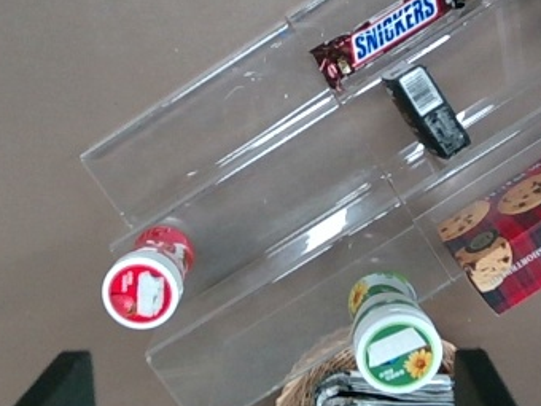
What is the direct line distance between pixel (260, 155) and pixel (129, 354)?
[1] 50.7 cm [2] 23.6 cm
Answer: 2
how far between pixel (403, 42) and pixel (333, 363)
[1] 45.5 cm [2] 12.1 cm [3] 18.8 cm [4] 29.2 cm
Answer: 4
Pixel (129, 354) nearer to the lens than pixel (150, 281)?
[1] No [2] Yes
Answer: 1
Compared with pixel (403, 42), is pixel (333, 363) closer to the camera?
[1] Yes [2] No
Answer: 2
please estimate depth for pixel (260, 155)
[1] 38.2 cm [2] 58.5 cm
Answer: 2
